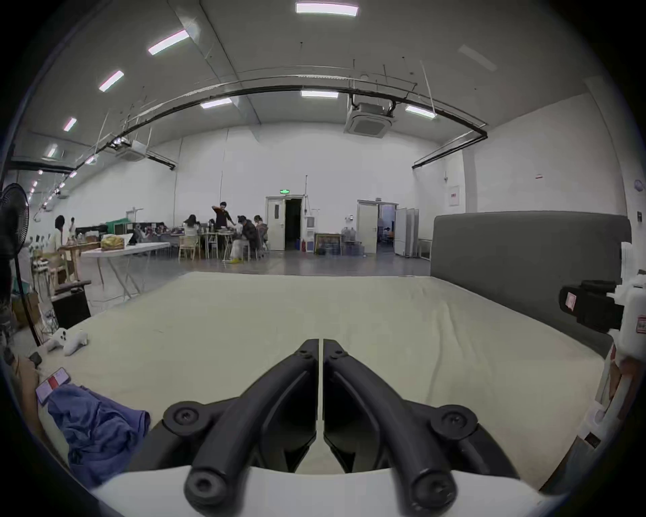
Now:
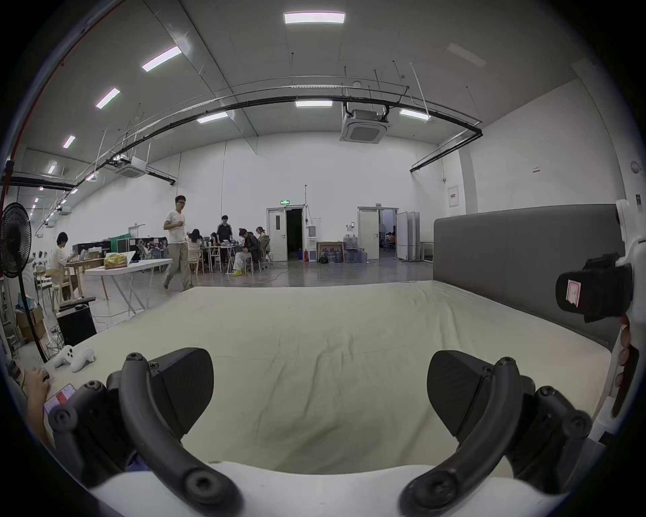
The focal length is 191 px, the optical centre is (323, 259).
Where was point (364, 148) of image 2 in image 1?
[368, 142]
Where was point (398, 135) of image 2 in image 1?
[402, 131]
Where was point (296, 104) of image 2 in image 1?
[301, 93]
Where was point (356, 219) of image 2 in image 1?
[355, 213]
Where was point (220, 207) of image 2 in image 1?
[219, 194]
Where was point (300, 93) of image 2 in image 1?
[306, 82]
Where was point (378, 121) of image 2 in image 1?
[383, 115]
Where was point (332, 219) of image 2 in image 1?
[331, 211]
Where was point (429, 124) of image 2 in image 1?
[435, 122]
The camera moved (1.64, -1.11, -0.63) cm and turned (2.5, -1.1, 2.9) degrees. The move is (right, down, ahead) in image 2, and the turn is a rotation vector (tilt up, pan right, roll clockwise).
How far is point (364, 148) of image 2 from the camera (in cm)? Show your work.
Match in image 1: (368, 142)
Lens distortion: too large to triangulate
Estimated depth ≈ 696.3 cm
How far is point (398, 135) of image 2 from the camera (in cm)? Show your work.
Match in image 1: (402, 131)
Lens distortion: too large to triangulate
Estimated depth ≈ 670.3 cm
